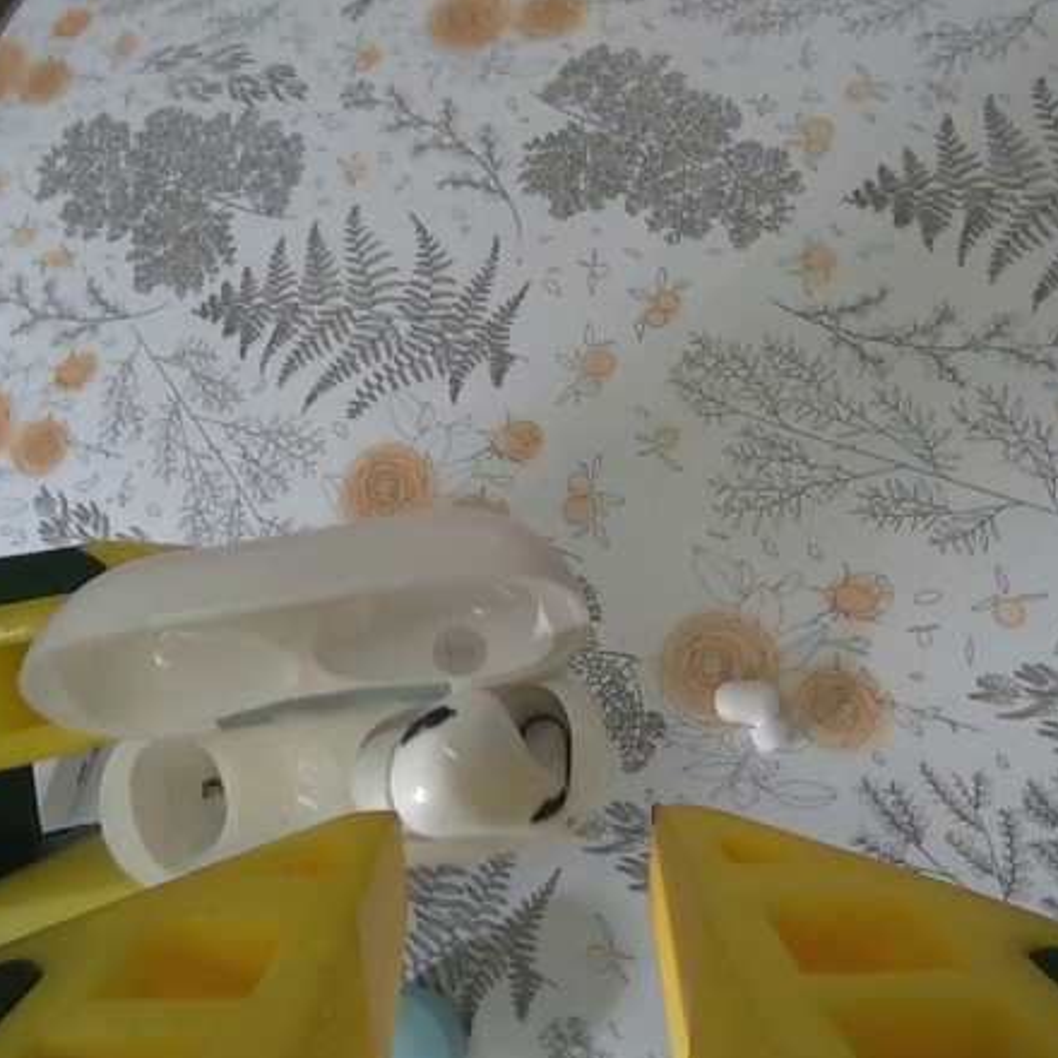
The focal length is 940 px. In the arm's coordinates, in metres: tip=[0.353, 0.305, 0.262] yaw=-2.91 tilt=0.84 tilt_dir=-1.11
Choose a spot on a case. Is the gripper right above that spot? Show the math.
Case: pixel (198, 787)
Spot straight below the gripper: (550, 855)
Error right in the picture ≈ -0.044 m
Error up in the picture ≈ 0.008 m
Picture right, in the arm's axes = (cos(yaw), sin(yaw)) = (cos(-2.91), sin(-2.91)) = (-0.973, -0.230)
Picture up, in the arm's axes = (-sin(yaw), cos(yaw)) = (0.230, -0.973)
Move = error right * picture right + error up * picture up = -0.044 * (-0.973, -0.230) + 0.008 * (0.230, -0.973) = (0.045, 0.002) m
Target = tip + move = (0.353, 0.305) + (0.045, 0.002) = (0.398, 0.307) m
Distance to move = sqrt(0.045^2 + 0.002^2) = 0.045 m
Lined up (within 0.02 m)? 0.045 >= 0.02, so no
